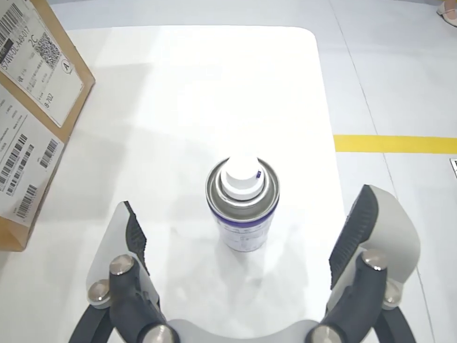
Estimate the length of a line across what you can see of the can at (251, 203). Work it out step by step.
Actual span ≈ 4.0 cm
Opposite edges: (208, 203), (277, 203)
Span in the image = 277 − 208 = 69 px
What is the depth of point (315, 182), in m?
0.236
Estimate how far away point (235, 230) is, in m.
0.144
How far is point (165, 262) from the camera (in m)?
0.205
